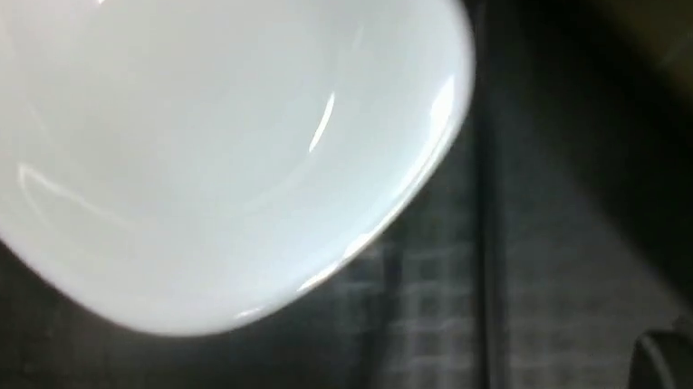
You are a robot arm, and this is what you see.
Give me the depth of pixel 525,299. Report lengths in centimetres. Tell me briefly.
The camera sees pixel 525,299 at a depth of 25.4 cm.
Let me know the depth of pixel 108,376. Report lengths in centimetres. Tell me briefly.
The camera sees pixel 108,376 at a depth of 23.2 cm.
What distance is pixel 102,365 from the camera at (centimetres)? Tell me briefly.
Pixel 102,365 lies at roughly 23.2 cm from the camera.
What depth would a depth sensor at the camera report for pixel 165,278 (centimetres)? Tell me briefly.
The distance between the lens and pixel 165,278 is 22.8 cm.
